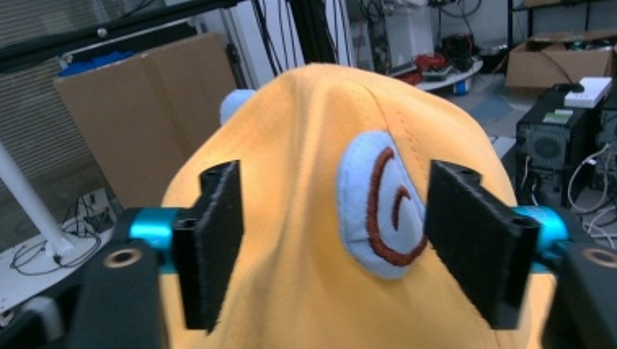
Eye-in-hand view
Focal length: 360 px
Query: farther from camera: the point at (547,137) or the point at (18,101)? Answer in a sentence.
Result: Measured from the camera, the farther of the point at (547,137) and the point at (18,101) is the point at (18,101).
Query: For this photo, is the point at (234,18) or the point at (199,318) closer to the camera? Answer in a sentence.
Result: Between the point at (234,18) and the point at (199,318), the one that comes first in depth is the point at (199,318).
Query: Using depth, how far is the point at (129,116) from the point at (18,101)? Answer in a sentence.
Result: distance from the point at (129,116) to the point at (18,101) is roughly 0.78 m
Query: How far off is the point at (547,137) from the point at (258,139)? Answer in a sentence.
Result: Between the point at (258,139) and the point at (547,137), the distance is 1.39 m.
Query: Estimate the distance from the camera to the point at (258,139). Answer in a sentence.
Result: The z-distance from the camera to the point at (258,139) is 0.15 m.
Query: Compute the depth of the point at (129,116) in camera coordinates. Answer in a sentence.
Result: In this image, the depth of the point at (129,116) is roughly 1.55 m.
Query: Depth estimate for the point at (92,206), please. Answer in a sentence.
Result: In this image, the depth of the point at (92,206) is roughly 1.94 m.
